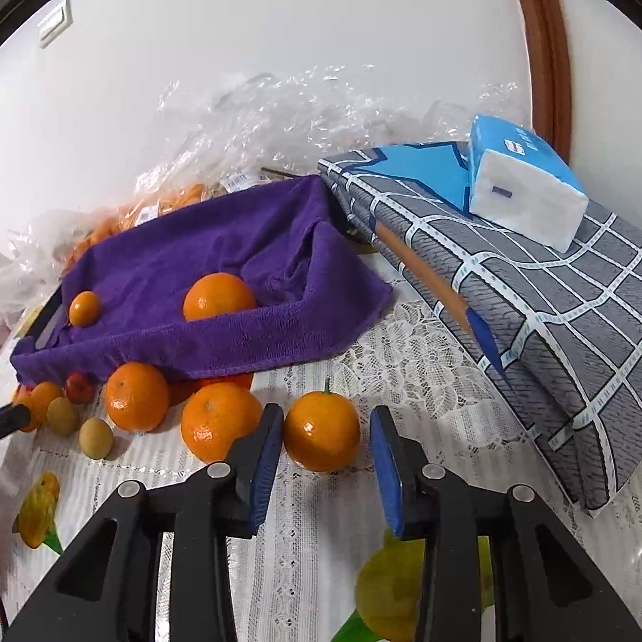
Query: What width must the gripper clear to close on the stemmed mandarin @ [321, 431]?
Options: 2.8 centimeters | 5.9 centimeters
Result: 2.8 centimeters
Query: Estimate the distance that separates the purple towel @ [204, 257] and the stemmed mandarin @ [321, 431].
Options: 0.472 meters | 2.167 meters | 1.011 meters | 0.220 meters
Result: 0.220 meters
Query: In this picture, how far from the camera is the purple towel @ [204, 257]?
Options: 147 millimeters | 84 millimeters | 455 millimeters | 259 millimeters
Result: 259 millimeters
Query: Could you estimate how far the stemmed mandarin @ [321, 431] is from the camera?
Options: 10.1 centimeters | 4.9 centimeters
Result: 10.1 centimeters
